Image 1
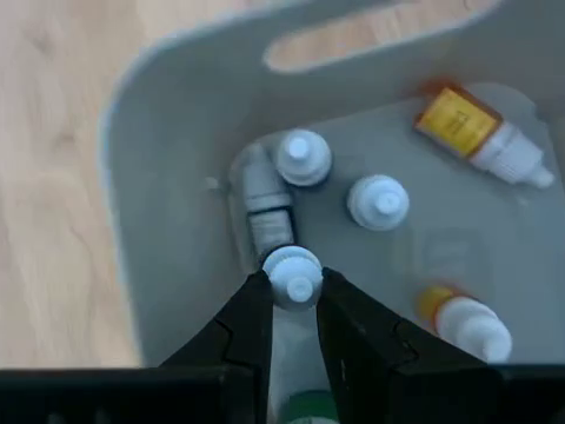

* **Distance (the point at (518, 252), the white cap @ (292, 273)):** 9.5 cm
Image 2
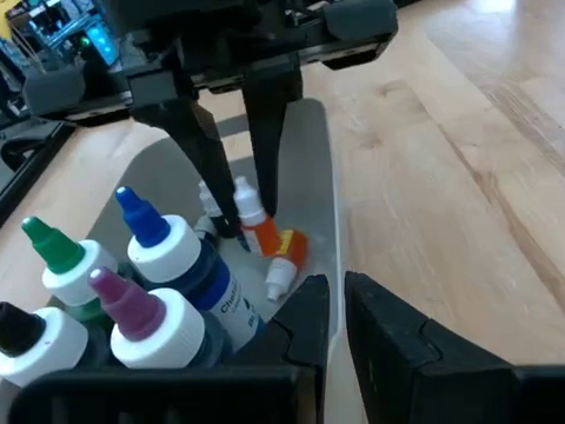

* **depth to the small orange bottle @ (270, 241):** 21.5 cm
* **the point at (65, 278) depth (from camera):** 16.1 cm
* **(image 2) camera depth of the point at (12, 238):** 43.0 cm
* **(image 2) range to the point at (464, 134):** 29.6 cm
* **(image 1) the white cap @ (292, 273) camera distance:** 9.7 cm
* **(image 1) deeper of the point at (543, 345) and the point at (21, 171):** The point at (21, 171)
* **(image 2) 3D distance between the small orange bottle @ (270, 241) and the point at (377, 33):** 11.7 cm
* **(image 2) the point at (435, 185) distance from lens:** 26.9 cm
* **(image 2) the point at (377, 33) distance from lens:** 17.1 cm
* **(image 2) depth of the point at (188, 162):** 28.2 cm
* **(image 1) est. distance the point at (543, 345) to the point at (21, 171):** 22.6 cm
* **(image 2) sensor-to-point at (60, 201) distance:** 45.6 cm
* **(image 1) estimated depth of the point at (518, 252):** 14.4 cm
